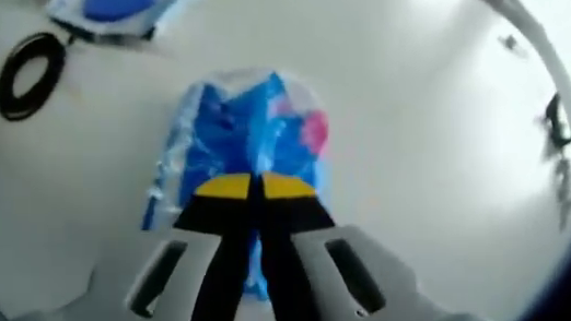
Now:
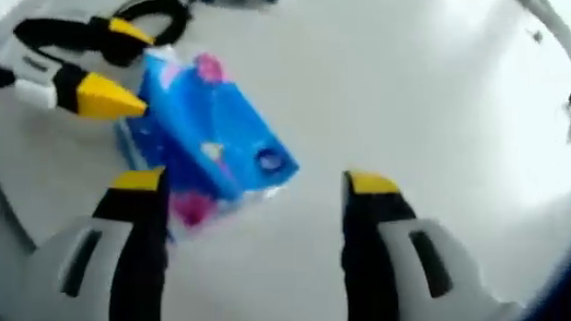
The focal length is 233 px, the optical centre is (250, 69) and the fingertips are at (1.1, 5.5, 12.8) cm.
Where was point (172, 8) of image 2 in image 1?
[51, 51]
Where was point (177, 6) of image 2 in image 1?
[58, 48]
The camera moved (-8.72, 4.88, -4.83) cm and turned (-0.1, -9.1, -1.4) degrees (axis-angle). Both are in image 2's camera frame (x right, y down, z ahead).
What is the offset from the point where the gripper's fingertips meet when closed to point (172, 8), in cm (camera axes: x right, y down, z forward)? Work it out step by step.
Same point in image 1: (51, 51)
Lens distortion: too large to triangulate
Estimated depth ≈ 26.3 cm
Right of the camera ≈ -9.5 cm
Down from the camera ≈ -7.4 cm
Offset = (right, down, depth) − fingertips = (-9.5, -7.4, 26.3) − (1.1, 5.5, 12.8) = (-10.6, -12.9, 13.5) cm
Is that point where the fingertips would close? no
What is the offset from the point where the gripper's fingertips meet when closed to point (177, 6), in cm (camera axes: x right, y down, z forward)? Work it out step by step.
Same point in image 1: (58, 48)
Lens distortion: too large to triangulate
Estimated depth ≈ 25.9 cm
Right of the camera ≈ -8.7 cm
Down from the camera ≈ -7.5 cm
Offset = (right, down, depth) − fingertips = (-8.7, -7.5, 25.9) − (1.1, 5.5, 12.8) = (-9.8, -13.0, 13.1) cm
Is that point where the fingertips would close? no
